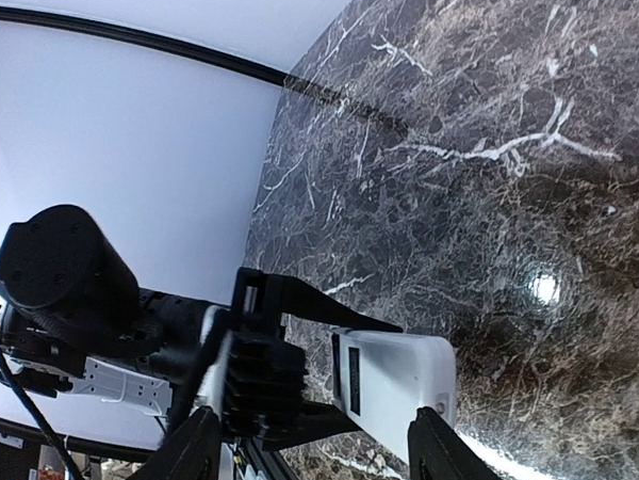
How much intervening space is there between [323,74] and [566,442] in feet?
1.983

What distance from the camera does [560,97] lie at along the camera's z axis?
0.170 metres

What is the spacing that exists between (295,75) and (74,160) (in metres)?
0.551

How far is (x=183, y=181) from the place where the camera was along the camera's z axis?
2.638ft

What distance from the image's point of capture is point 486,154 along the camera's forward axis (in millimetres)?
223

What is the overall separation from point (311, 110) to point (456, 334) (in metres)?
0.481

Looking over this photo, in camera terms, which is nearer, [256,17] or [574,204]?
[574,204]

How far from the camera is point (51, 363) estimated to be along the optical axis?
17.9 centimetres

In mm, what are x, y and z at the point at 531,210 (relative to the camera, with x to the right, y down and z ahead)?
(120, -17, 182)

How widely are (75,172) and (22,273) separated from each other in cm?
73.7

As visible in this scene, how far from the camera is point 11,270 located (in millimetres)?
127

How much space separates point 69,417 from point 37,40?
37.50 inches

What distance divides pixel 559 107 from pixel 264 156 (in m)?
0.773

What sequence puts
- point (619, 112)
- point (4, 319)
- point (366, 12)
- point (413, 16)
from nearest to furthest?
point (619, 112) → point (4, 319) → point (413, 16) → point (366, 12)

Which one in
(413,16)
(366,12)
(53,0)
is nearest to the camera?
(413,16)

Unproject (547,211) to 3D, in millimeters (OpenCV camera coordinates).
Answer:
(124, -15, 172)

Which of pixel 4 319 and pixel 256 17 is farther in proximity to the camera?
pixel 256 17

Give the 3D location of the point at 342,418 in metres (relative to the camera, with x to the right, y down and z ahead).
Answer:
(0.013, 0.100, 0.189)

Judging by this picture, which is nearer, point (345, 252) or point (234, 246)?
point (345, 252)

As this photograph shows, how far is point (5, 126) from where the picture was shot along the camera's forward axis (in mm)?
625

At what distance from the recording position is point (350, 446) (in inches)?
11.12

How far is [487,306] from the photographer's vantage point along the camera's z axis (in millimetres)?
198

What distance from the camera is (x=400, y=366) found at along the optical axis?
138mm
